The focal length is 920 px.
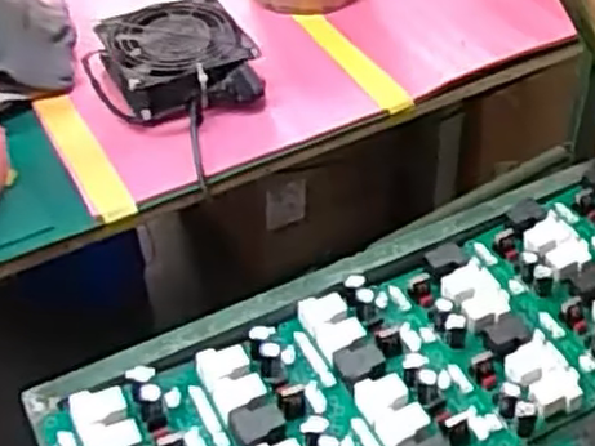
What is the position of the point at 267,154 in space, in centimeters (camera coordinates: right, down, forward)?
(-2.5, -6.0, 80.5)

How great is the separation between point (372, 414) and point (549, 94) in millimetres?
896

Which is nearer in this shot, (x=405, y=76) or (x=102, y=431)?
(x=102, y=431)

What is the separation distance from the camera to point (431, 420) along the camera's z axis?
0.672 metres

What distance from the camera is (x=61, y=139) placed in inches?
33.00

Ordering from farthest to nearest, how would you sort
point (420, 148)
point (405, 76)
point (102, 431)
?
point (420, 148), point (405, 76), point (102, 431)

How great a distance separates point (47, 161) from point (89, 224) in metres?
0.087

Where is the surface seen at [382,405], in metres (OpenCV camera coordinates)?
(0.063, 0.132, 0.678)

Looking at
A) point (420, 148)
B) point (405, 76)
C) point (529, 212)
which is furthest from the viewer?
point (420, 148)

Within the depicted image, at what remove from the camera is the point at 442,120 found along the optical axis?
1.474 metres

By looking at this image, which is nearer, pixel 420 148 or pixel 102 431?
pixel 102 431

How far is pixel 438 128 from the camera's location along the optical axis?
1.497m

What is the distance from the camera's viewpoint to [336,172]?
62.87 inches

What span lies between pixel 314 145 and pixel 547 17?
0.303m

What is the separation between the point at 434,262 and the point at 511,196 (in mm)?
115

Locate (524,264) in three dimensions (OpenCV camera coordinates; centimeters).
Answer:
(19.4, 3.7, 77.3)

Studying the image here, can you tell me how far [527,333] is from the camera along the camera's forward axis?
71.2cm

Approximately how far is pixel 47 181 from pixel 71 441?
9.25 inches

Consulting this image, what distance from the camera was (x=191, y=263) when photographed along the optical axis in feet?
5.429

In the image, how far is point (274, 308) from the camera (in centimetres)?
74.8

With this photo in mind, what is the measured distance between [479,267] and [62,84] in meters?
0.413

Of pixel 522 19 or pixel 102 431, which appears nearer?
pixel 102 431

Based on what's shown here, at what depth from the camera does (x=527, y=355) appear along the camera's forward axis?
2.301 ft
